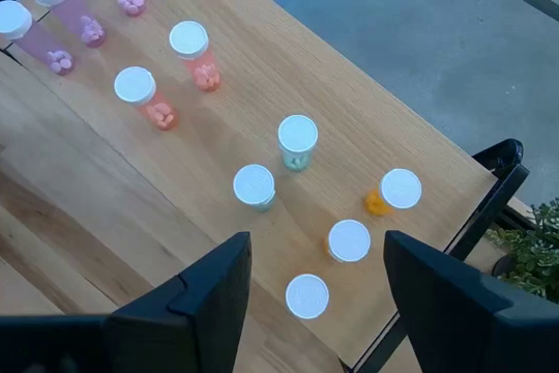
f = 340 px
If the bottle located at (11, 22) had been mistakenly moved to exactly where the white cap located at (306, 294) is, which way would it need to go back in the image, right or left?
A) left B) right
A
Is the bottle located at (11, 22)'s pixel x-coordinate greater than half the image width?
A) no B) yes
A
